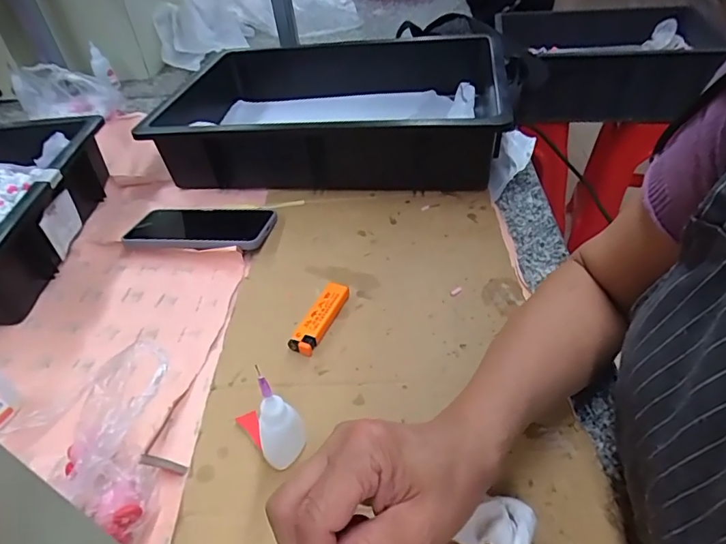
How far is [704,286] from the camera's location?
9.30 inches

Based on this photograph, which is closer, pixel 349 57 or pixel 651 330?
pixel 651 330

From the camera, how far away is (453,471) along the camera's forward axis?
0.780ft

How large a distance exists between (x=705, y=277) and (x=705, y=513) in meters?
0.11

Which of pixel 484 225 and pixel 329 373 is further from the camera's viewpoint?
pixel 484 225

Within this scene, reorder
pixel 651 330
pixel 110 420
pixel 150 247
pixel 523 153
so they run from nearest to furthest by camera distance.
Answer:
1. pixel 651 330
2. pixel 110 420
3. pixel 150 247
4. pixel 523 153

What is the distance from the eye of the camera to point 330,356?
1.407 ft

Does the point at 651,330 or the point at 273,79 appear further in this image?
the point at 273,79

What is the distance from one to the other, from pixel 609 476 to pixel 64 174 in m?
0.60

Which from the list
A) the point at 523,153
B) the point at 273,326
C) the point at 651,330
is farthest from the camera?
the point at 523,153

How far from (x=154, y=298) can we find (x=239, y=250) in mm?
99

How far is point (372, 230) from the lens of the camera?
1.830ft

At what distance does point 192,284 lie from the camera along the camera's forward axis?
0.51 meters

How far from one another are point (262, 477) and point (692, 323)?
0.940ft

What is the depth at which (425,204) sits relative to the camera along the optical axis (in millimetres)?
589

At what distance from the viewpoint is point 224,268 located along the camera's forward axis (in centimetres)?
53.3

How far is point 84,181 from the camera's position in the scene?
590mm

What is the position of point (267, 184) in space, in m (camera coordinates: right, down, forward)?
(-0.124, -0.114, 0.629)

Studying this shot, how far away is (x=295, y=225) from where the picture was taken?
584 millimetres

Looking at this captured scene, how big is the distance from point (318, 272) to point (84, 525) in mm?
338

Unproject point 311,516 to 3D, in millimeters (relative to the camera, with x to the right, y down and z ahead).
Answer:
(-23, 108, 214)

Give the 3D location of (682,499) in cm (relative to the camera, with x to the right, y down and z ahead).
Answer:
(14.8, 10.5, 22.5)

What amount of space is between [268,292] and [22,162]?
0.42 meters
